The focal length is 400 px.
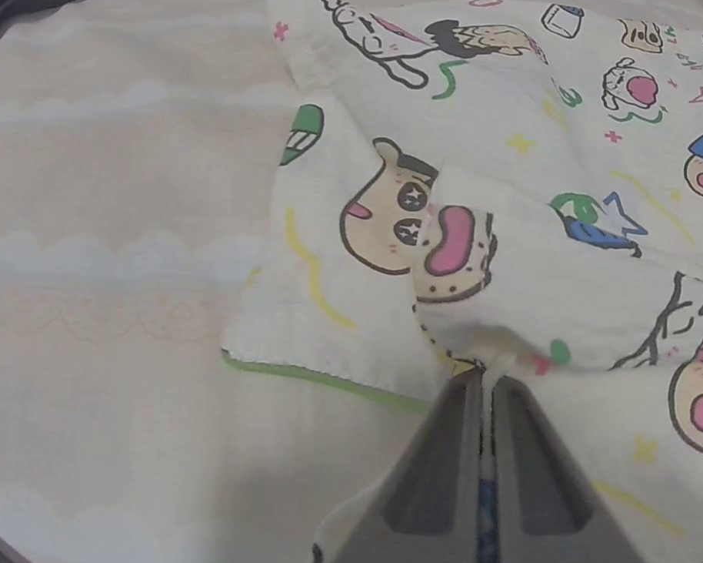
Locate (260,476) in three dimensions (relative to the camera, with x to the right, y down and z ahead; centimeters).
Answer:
(-2.3, 4.5, 9.5)

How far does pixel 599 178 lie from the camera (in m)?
0.124

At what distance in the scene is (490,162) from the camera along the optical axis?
0.107m

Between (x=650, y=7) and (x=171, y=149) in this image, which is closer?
(x=171, y=149)

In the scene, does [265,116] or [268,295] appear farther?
[265,116]

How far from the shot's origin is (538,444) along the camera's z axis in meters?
0.069

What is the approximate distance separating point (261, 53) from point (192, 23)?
0.063 m

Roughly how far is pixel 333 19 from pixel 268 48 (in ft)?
0.211

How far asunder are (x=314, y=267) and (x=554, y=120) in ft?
0.298

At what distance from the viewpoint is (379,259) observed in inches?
4.58

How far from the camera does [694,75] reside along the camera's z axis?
0.519ft

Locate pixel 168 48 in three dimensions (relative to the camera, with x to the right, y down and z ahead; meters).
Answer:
(-0.102, -0.111, 0.186)

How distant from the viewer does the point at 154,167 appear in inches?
5.66

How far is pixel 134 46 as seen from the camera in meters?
0.189

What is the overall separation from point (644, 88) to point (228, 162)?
0.204 metres

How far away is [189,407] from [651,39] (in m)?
0.307

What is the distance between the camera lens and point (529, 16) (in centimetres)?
17.1

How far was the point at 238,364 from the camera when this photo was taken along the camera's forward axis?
0.358 feet

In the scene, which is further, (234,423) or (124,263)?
(124,263)

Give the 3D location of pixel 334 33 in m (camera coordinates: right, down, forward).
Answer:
(-0.011, -0.088, 0.131)

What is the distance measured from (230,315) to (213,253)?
0.070ft

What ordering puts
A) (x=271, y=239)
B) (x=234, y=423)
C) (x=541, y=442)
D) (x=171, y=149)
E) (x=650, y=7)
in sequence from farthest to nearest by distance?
(x=650, y=7) → (x=171, y=149) → (x=271, y=239) → (x=234, y=423) → (x=541, y=442)

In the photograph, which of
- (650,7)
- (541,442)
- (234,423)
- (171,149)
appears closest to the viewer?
(541,442)
